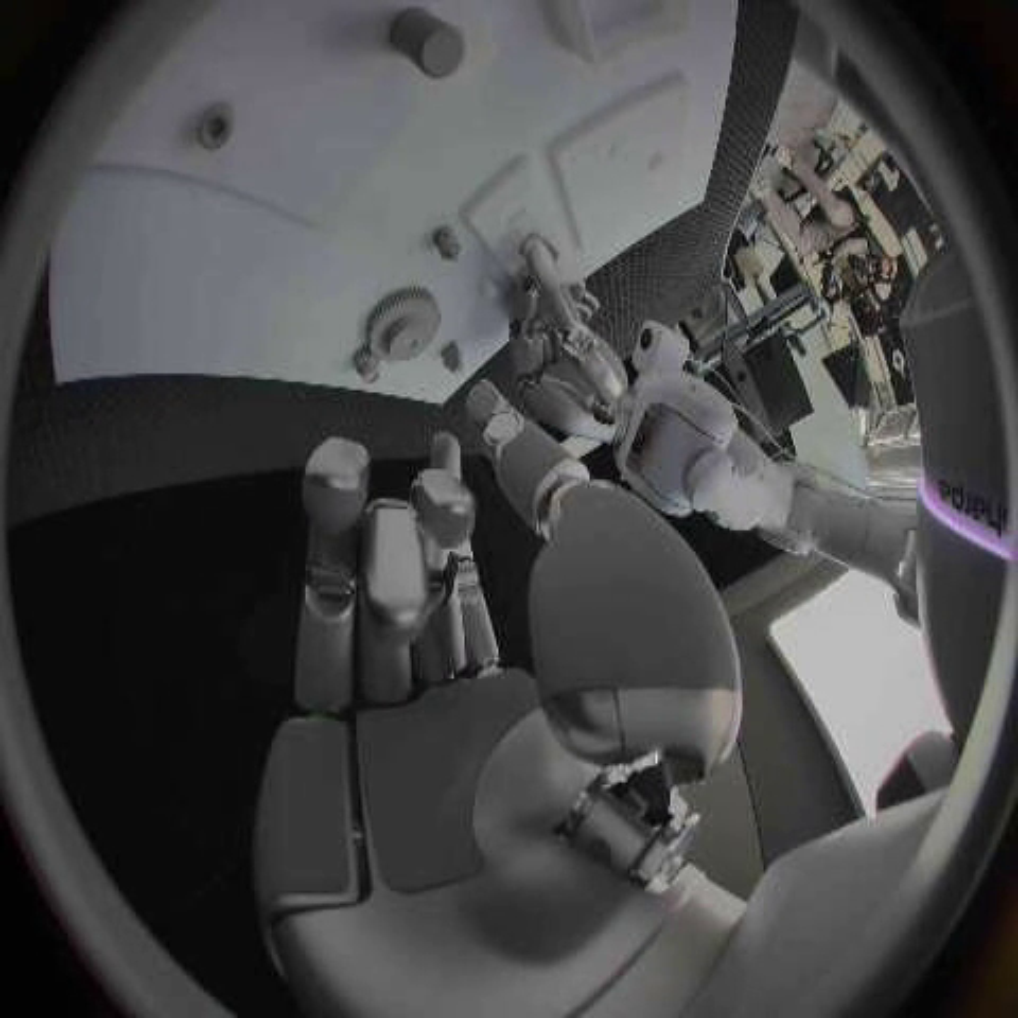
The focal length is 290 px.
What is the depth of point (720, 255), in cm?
31.9
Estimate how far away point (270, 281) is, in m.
0.110
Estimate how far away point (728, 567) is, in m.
2.140
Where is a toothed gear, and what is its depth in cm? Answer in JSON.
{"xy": [404, 323], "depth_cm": 18.7}
